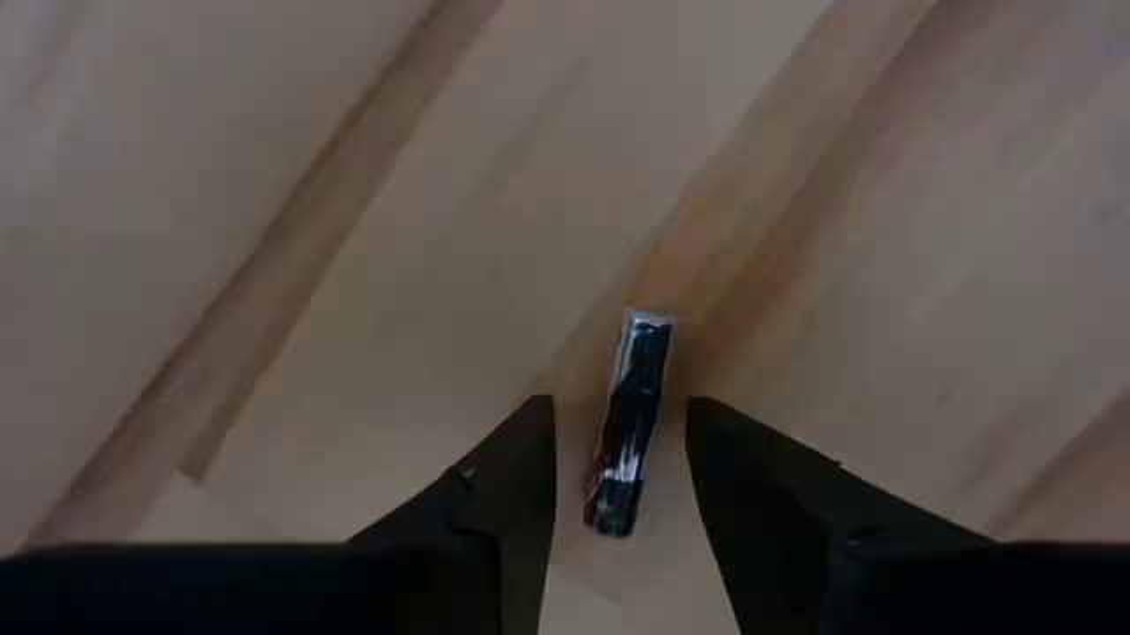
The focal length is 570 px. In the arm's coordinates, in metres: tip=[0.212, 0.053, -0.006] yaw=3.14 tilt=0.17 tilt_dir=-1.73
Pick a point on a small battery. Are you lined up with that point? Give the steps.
Small battery: at (629, 424)
Spot straight below the gripper: (621, 422)
Offset right in the image ~ 0.002 m
Offset up in the image ~ 0.001 m
Image right, in the arm's axes = (cos(yaw), sin(yaw)) = (cos(3.14), sin(3.14)) = (-1.000, 0.002)
Image up, in the arm's axes = (-sin(yaw), cos(yaw)) = (-0.002, -1.000)
Move = offset right * image right + offset up * image up = 0.002 * (-1.000, 0.002) + 0.001 * (-0.002, -1.000) = (-0.002, -0.001) m
New position = tip + move = (0.212, 0.053) + (-0.002, -0.001) = (0.210, 0.052) m
Distance to move = sqrt((-0.002)**2 + (-0.001)**2) = 0.002 m
Lined up (within 0.02 m)? 0.002 < 0.02, so yes
